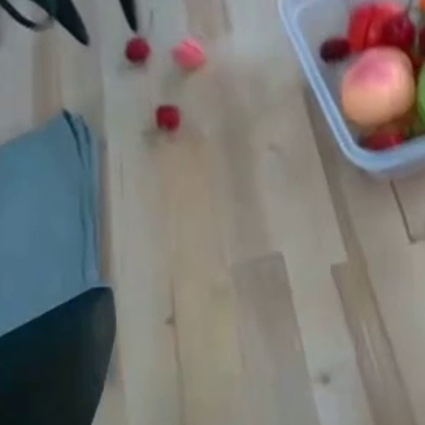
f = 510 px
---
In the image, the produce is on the right.
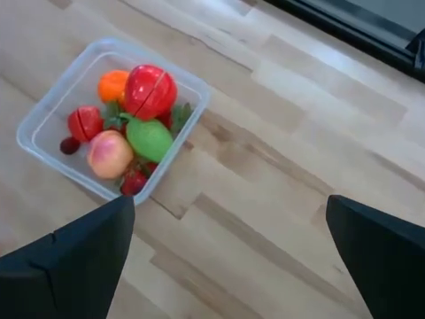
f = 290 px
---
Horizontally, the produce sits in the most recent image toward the left.
